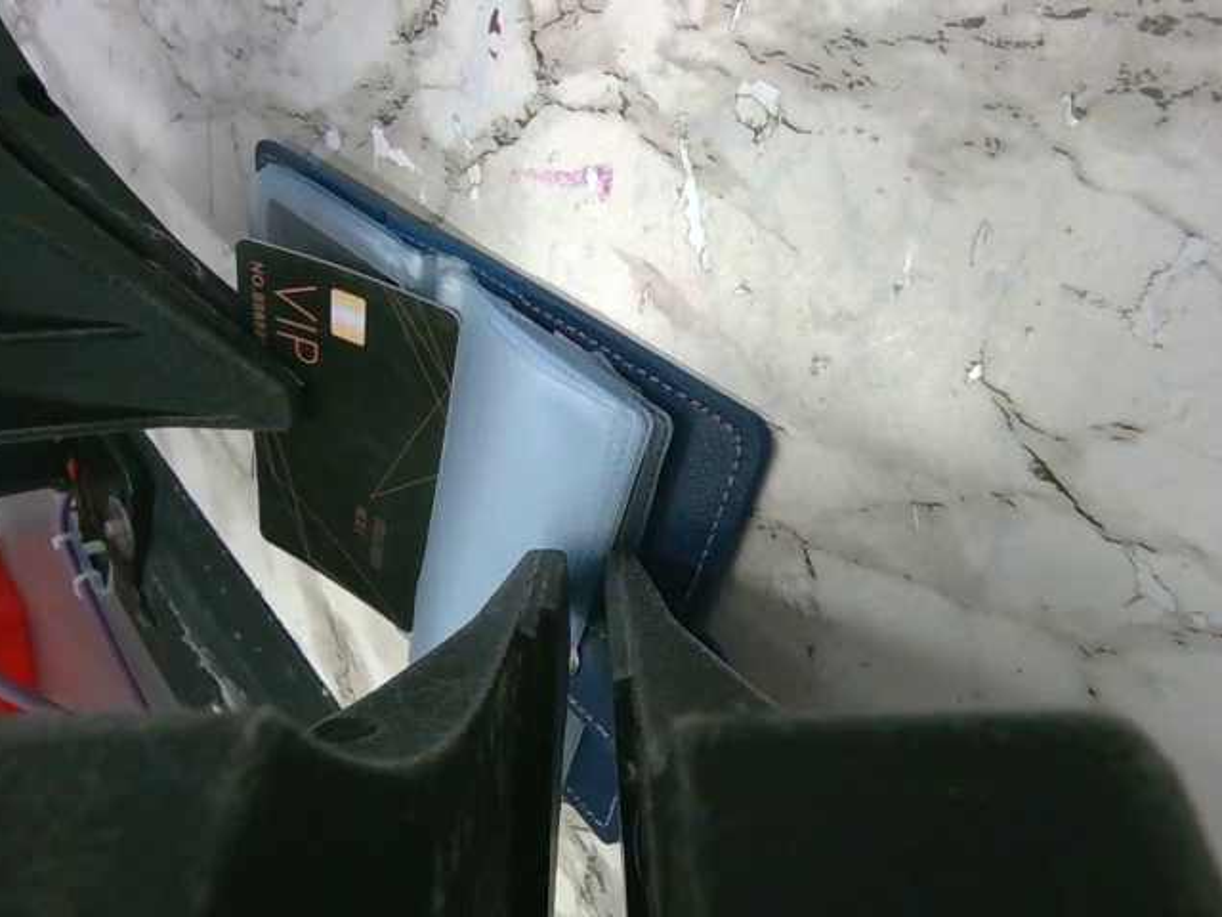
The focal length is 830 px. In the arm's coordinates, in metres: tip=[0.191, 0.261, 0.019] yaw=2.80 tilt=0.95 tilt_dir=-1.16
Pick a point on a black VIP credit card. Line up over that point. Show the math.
Black VIP credit card: at (352, 333)
Going straight down, the gripper lands at: (628, 553)
Error right in the image ~ -0.062 m
Error up in the image ~ 0.040 m
Image right, in the arm's axes = (cos(yaw), sin(yaw)) = (cos(2.80), sin(2.80)) = (-0.942, 0.335)
Image up, in the arm's axes = (-sin(yaw), cos(yaw)) = (-0.335, -0.942)
Move = error right * image right + error up * image up = -0.062 * (-0.942, 0.335) + 0.040 * (-0.335, -0.942) = (0.045, -0.058) m
Target = tip + move = (0.191, 0.261) + (0.045, -0.058) = (0.236, 0.203) m
Distance to move = sqrt(0.045**2 + (-0.058)**2) = 0.073 m
Lined up to begin with (within 0.02 m)? 0.073 >= 0.02, so no
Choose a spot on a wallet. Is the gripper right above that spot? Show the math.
Wallet: at (587, 421)
Going straight down, the gripper lands at: (628, 553)
Error right in the image ~ 0.003 m
Error up in the image ~ 0.028 m
Image right, in the arm's axes = (cos(yaw), sin(yaw)) = (cos(2.80), sin(2.80)) = (-0.942, 0.335)
Image up, in the arm's axes = (-sin(yaw), cos(yaw)) = (-0.335, -0.942)
Move = error right * image right + error up * image up = 0.003 * (-0.942, 0.335) + 0.028 * (-0.335, -0.942) = (-0.012, -0.025) m
Target = tip + move = (0.191, 0.261) + (-0.012, -0.025) = (0.179, 0.236) m
Distance to move = sqrt((-0.012)**2 + (-0.025)**2) = 0.028 m
Lined up (within 0.02 m)? 0.028 >= 0.02, so no
